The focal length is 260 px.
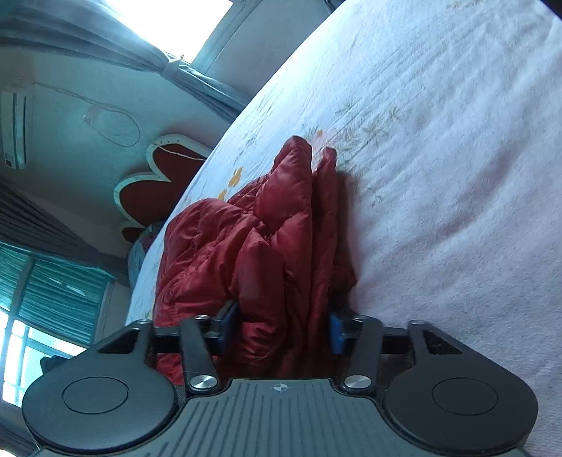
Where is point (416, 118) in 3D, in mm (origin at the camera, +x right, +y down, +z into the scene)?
(87, -80, 138)

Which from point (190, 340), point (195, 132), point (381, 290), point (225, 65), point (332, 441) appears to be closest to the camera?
point (332, 441)

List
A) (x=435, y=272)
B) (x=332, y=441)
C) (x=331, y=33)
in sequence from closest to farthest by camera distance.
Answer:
(x=332, y=441) < (x=435, y=272) < (x=331, y=33)

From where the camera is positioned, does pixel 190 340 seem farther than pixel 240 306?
No

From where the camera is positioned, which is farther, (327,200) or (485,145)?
(327,200)

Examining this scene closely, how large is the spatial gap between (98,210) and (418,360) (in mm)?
2359

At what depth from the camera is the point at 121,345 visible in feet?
0.228

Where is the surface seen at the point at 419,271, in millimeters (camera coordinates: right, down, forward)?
(64, 12, 108)

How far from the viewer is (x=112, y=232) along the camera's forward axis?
79.80 inches

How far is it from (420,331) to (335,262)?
70 mm

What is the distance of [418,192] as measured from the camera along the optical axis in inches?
4.83

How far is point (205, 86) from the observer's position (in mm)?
1053

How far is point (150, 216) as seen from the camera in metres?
1.835

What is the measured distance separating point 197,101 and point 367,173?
143.0 cm

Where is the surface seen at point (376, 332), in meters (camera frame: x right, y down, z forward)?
(0.032, 0.030, 0.080)

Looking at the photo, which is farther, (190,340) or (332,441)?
(190,340)

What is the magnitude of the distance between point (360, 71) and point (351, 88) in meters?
0.027

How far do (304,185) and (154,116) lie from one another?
1547 mm

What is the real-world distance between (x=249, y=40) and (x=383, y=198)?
1.324 m

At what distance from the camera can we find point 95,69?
37.10 inches

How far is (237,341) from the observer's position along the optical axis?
109mm

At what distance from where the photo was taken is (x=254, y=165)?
0.362 metres

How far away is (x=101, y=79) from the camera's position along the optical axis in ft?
3.303
